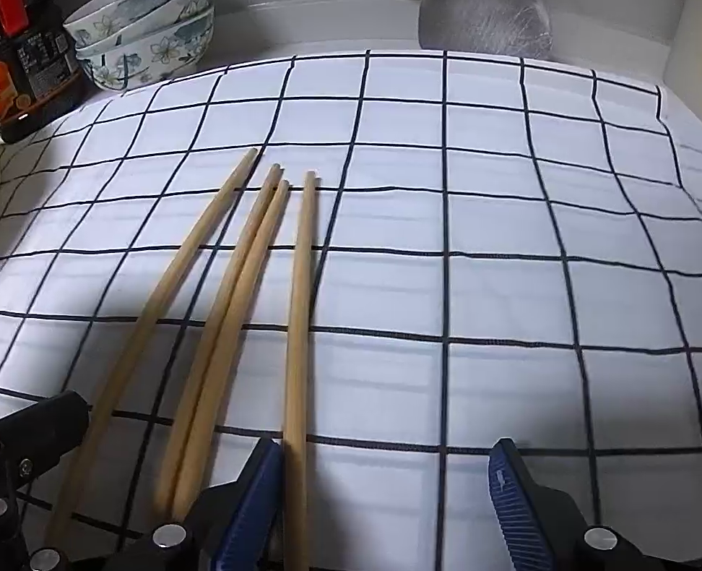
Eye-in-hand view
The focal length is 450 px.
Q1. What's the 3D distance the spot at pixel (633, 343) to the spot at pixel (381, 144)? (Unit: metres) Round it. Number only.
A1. 0.15

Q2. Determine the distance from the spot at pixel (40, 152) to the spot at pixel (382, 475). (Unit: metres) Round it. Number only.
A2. 0.33

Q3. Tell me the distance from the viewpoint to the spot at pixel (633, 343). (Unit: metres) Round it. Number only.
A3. 0.14

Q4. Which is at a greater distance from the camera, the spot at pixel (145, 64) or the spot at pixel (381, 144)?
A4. spot at pixel (145, 64)

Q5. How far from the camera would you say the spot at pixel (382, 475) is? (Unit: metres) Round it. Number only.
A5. 0.12

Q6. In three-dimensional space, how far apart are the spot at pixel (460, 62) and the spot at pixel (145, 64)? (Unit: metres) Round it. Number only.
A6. 0.22

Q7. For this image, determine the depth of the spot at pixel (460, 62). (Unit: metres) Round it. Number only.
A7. 0.24

